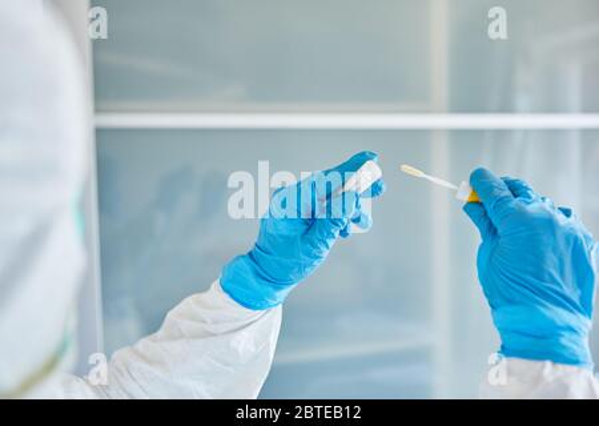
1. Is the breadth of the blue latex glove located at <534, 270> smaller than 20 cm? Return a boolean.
true
